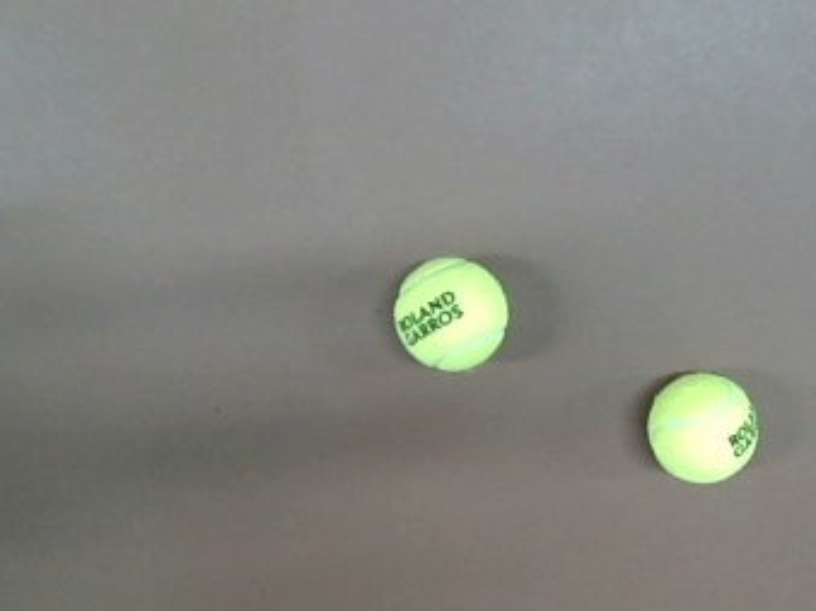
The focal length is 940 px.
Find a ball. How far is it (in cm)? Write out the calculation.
Position in the image: (450, 310)
Opposite edges: (394, 315), (508, 315)
Size in the image = 508 − 394 = 114 px
Actual size ≈ 6.8 cm
Distance from the camera = focal length × actual size ÷ size in the image = 940 × 6.8 ÷ 114 = 56.1 cm
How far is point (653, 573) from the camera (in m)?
0.65
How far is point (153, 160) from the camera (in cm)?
58.8
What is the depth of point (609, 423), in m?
0.62
